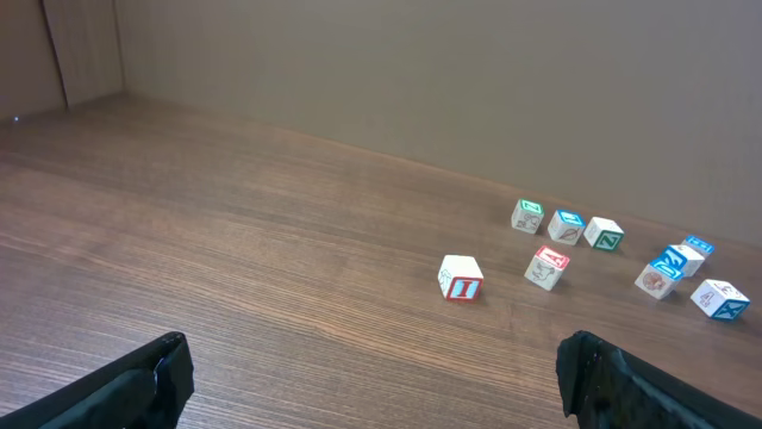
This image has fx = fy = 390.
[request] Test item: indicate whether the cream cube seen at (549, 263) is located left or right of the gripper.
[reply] right
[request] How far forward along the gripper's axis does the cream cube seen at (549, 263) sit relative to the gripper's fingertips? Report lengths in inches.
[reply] 10.2
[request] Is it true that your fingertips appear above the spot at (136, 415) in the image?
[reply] yes
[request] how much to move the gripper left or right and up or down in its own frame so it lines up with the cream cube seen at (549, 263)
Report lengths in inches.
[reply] 6.7 right, 5.7 down
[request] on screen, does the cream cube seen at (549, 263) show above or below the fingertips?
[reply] above
